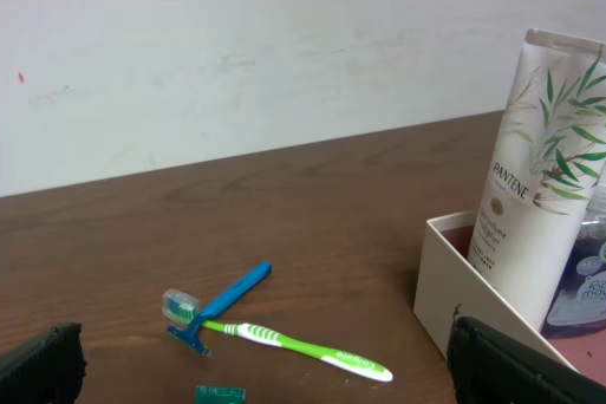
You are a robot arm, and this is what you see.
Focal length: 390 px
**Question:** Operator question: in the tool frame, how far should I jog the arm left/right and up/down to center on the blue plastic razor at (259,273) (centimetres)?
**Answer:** In the gripper frame, pointing the fingers straight at the blue plastic razor at (259,273) calls for a shift of 0.1 centimetres right and 14.6 centimetres down.

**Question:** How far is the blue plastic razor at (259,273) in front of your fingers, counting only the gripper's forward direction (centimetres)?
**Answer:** Around 22.5 centimetres to go.

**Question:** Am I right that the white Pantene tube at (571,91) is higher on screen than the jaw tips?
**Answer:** Yes.

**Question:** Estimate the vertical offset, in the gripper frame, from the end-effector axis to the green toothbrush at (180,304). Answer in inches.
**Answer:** The up/down offset of the green toothbrush at (180,304) from the tool axis, in the gripper's own frame, is 5.6 inches down.

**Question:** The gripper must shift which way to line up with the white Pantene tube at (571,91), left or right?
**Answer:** Hmm, right.

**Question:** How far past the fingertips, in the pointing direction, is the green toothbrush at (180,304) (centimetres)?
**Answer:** About 17.9 centimetres along the axis.

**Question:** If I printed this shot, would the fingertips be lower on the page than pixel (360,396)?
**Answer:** No.

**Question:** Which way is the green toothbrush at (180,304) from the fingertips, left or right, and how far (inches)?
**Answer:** Roughly 2.6 inches left for the green toothbrush at (180,304).

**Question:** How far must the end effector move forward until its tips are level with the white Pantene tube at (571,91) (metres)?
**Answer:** About 0.108 metres.

